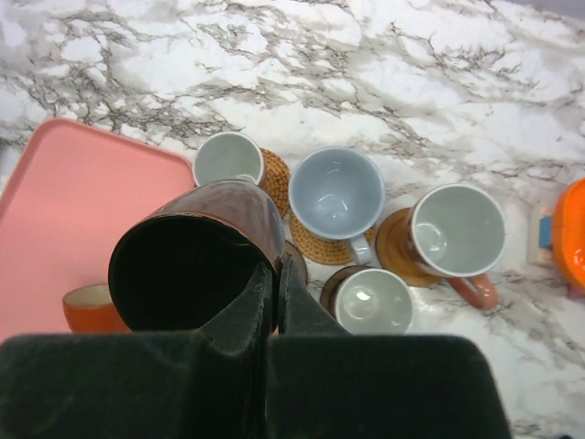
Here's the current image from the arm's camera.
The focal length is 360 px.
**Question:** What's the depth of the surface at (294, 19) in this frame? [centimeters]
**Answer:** 47.3 cm

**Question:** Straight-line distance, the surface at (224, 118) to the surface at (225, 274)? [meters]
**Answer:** 0.310 m

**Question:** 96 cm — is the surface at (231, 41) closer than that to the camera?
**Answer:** Yes

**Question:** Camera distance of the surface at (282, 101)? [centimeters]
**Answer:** 45.1 cm

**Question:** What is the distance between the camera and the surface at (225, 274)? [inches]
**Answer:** 7.4 in

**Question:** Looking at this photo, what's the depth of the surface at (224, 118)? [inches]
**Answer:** 17.7 in

